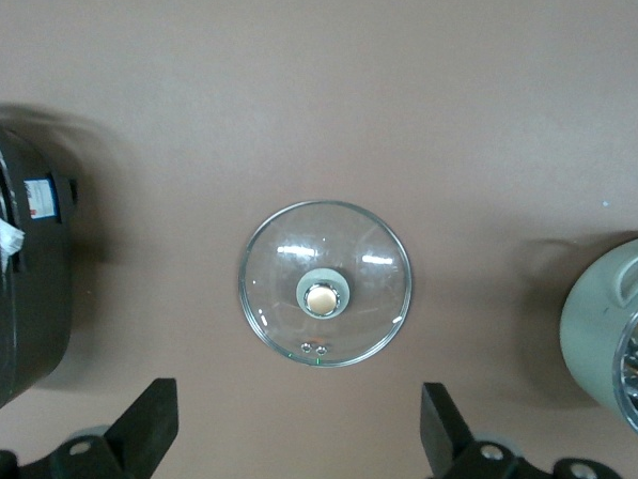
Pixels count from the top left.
(1) how far between the lid seen at column 325, row 284 and the spot at column 164, row 134
Use a full sentence.
Solution: The lid seen at column 325, row 284 and the spot at column 164, row 134 are 29.7 centimetres apart.
(2) How long would a straight line from the spot at column 183, row 420 to the spot at column 257, row 112 be? Use a full sentence.
Solution: From the spot at column 183, row 420 to the spot at column 257, row 112 it is 47.1 centimetres.
(3) What's the camera's distance to the lid seen at column 325, row 284? Use a full sentence.
Solution: Relative to the camera, the lid seen at column 325, row 284 sits at a depth of 52.4 centimetres.
(4) Which of these two is further from the camera: the spot at column 463, row 140, the spot at column 183, row 420? Use a full sentence.
Solution: Of the spot at column 463, row 140 and the spot at column 183, row 420, the one with the larger depth is the spot at column 183, row 420.
(5) What depth would a depth sensor at the camera report for the spot at column 187, row 260? Use a full sentence.
Solution: Looking through the camera, the spot at column 187, row 260 is about 58.9 centimetres away.
(6) How far into the scene is the spot at column 492, row 200, counting from the camera? Use a full sentence.
Solution: The spot at column 492, row 200 sits 54.6 centimetres from the camera.
(7) What distance separates the spot at column 41, row 307 from the camera? Use a full sentence.
Solution: In camera coordinates, the spot at column 41, row 307 has a depth of 49.8 centimetres.
